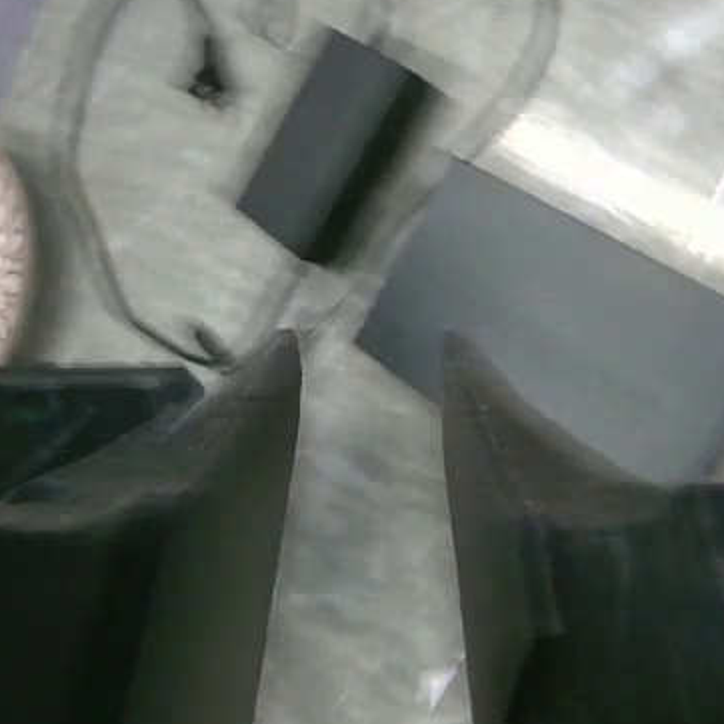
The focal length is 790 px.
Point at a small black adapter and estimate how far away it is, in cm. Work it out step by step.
Location: (361, 107)
Edge pixels: (284, 247), (387, 57)
Size in pixels = √((387 - 284)² + (247 - 57)²) = 216 px
Actual size ≈ 10.1 cm
Distance from the camera = focal length × actual size / size in pixels = 790 × 10.1 / 216 = 36.9 cm
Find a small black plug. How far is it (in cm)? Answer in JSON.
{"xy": [213, 83], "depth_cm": 46.3}
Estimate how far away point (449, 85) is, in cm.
38.2
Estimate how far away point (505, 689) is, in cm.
7.1
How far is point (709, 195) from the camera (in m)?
0.314
